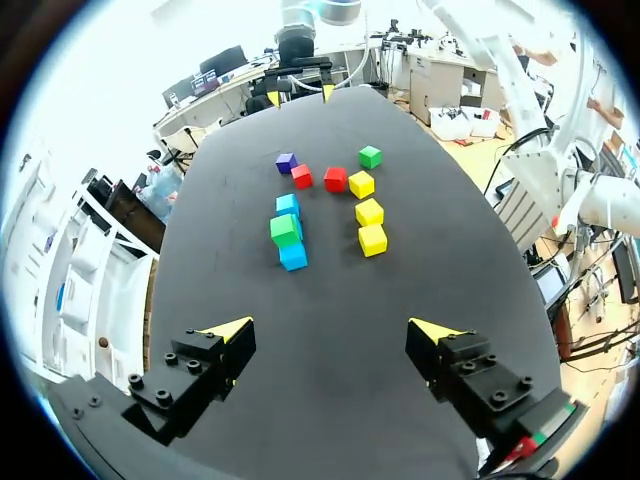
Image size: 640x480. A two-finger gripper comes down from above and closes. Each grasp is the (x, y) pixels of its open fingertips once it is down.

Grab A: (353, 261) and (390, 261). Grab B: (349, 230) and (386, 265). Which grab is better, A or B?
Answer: B

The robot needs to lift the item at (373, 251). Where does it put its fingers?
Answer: [[354, 249], [390, 238]]

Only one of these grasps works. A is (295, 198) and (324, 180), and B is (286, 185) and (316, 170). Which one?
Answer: B

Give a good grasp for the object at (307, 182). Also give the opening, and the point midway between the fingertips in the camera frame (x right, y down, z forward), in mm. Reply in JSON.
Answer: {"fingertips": [[290, 184], [316, 175]], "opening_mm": 51, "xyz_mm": [-48, -121, 380]}

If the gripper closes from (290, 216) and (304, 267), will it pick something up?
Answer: Yes

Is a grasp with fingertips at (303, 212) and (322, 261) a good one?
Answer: No

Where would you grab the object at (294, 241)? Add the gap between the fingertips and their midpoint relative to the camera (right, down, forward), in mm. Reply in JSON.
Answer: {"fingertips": [[272, 248], [309, 239]], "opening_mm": 53, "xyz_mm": [-53, -1, 285]}

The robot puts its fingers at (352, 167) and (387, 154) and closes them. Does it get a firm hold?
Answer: Yes

